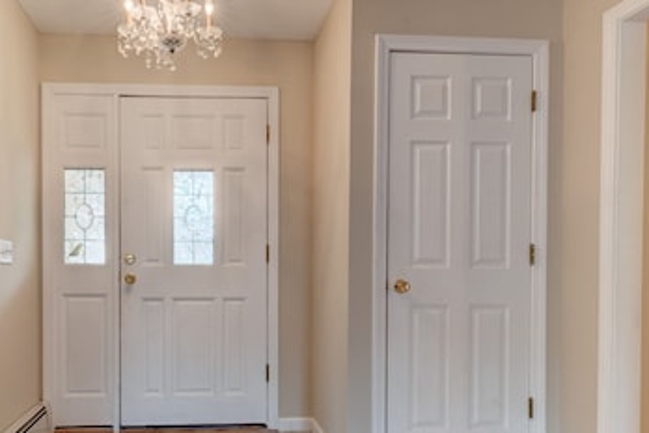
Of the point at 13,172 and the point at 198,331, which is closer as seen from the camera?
the point at 13,172

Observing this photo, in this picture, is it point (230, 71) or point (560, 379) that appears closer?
point (560, 379)

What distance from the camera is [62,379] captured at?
296 centimetres

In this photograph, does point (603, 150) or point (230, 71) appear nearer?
point (603, 150)

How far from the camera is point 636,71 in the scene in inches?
103

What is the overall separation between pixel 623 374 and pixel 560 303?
0.43 m

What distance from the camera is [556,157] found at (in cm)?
287

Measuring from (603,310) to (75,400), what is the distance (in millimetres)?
2832

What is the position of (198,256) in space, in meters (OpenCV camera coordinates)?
(-0.80, 0.26, 3.25)

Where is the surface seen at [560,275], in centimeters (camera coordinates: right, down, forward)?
(110, 31, 282)

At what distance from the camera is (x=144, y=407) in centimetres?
306

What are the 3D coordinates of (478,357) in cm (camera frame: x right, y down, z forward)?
(72, 70, 271)

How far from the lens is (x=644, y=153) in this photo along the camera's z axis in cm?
265

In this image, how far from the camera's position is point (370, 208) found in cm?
263

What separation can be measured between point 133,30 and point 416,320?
1.80 m

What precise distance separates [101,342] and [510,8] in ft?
9.32

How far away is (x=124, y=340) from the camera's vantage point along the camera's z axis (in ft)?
10.1

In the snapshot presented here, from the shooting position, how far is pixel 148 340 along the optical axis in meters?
3.12

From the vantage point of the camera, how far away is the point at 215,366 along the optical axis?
3.21 metres

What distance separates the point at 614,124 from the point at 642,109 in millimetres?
128

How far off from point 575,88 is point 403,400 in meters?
1.66
